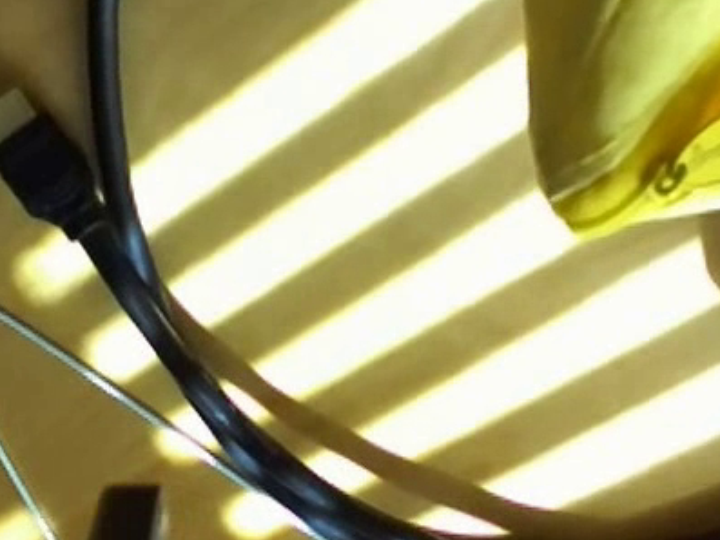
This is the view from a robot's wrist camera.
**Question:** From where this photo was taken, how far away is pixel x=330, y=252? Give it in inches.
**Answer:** 13.1 inches

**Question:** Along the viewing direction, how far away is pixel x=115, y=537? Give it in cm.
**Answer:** 13.8 centimetres

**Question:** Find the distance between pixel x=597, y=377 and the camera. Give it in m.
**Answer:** 0.326 metres

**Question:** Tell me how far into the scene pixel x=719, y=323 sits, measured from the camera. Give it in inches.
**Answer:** 12.3 inches

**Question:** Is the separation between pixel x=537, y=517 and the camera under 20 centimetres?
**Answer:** No

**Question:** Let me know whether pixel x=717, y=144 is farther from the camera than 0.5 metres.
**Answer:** No

